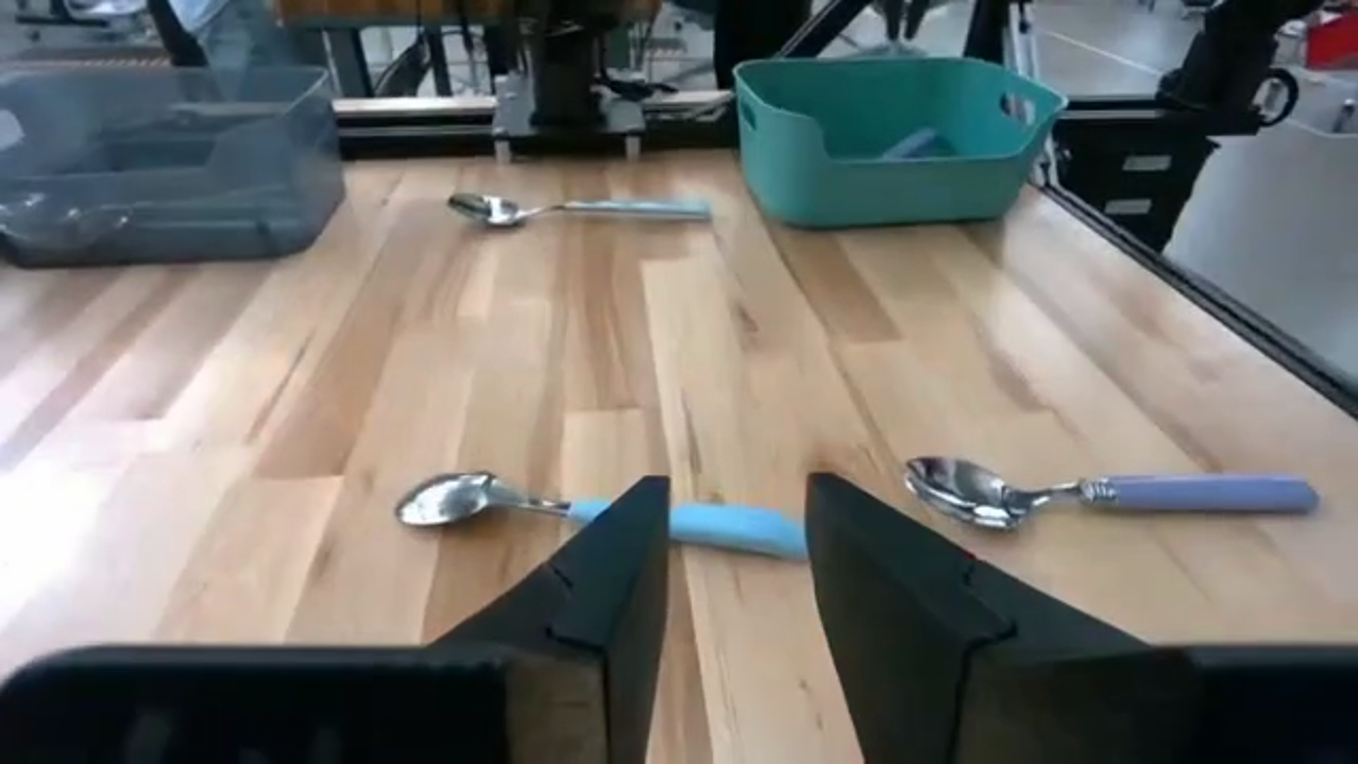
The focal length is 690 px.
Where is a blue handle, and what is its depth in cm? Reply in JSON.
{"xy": [1148, 491], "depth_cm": 26.6}
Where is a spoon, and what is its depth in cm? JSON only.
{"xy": [955, 484], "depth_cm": 26.2}
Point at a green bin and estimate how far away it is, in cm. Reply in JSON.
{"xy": [898, 109], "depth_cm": 54.8}
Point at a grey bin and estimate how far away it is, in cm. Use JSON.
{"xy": [196, 170], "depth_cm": 39.4}
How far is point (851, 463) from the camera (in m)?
0.286
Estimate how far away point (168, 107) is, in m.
0.517
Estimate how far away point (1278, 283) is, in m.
2.111
